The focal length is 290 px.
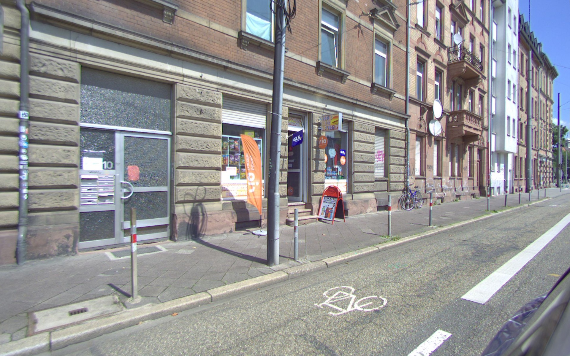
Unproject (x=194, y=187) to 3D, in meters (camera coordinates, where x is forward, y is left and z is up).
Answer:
(6.63, 1.95, -0.27)

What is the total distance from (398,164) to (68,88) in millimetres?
11578

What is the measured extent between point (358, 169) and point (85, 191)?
27.3 feet

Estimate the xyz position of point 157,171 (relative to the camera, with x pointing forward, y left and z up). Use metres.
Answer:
(6.29, 2.65, 0.07)

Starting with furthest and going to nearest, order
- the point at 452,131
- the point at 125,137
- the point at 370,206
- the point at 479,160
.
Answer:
the point at 479,160 > the point at 452,131 > the point at 370,206 > the point at 125,137

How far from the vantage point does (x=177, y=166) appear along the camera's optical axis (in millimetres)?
6414

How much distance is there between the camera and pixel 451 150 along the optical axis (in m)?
17.4

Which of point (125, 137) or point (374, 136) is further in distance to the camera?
point (374, 136)

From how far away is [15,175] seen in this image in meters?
4.66

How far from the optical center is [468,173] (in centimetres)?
1857

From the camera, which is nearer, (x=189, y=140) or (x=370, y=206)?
(x=189, y=140)

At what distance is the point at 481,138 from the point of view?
2037 centimetres

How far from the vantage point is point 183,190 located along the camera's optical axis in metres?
6.46

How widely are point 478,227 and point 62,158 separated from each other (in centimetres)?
1080

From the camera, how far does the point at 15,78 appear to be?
4.69 metres

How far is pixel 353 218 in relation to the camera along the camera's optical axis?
9752mm

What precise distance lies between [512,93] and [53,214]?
2956 cm

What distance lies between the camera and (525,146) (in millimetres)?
29282

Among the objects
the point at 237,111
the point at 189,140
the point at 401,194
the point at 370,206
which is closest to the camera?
the point at 189,140

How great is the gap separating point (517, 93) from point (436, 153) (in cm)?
1506

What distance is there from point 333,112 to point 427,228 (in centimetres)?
447

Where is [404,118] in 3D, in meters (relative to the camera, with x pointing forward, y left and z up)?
(13.11, -5.48, 2.39)

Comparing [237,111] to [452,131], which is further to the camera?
[452,131]
